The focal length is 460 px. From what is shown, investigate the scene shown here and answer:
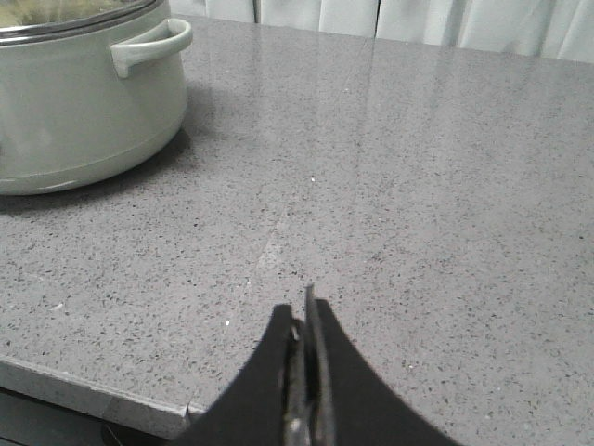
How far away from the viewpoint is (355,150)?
46.0 centimetres

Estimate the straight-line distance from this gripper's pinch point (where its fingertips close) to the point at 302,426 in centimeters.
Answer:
2.3

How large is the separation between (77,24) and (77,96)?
1.89 inches

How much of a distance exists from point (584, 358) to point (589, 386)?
19mm

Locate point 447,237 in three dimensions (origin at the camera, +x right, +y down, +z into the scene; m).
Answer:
(0.121, 0.020, 0.362)

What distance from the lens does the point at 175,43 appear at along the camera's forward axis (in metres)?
0.339

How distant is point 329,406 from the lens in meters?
0.071

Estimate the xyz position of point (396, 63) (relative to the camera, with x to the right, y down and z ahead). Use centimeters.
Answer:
(14.4, -20.7, 64.2)

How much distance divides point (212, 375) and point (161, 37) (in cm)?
25.9

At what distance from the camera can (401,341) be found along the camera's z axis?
0.937 ft

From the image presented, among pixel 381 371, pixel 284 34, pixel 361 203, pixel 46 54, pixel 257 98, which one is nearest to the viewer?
pixel 381 371

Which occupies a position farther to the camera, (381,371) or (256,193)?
(256,193)

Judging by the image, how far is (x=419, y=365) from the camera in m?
0.273

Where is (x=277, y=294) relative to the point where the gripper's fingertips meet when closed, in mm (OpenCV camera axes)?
(-15, 24, 195)

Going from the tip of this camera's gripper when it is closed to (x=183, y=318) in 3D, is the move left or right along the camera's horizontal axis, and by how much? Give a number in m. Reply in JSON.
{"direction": "left", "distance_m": 0.074}

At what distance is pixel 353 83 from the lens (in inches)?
23.13

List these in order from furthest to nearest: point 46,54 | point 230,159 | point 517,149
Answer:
point 517,149 > point 230,159 > point 46,54

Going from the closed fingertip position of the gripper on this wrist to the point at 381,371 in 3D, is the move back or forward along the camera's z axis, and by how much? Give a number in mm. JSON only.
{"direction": "forward", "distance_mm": 153}

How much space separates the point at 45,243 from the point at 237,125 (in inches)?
8.88

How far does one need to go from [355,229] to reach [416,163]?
4.81 inches

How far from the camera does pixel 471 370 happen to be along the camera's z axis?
0.892 feet

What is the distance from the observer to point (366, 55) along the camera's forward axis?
66.4 cm

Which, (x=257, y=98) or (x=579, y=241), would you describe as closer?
(x=579, y=241)

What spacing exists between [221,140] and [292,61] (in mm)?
230

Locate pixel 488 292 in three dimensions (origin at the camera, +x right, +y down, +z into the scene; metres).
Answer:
(0.135, 0.056, 0.320)

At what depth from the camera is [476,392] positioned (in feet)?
0.856

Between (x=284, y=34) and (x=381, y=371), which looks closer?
(x=381, y=371)
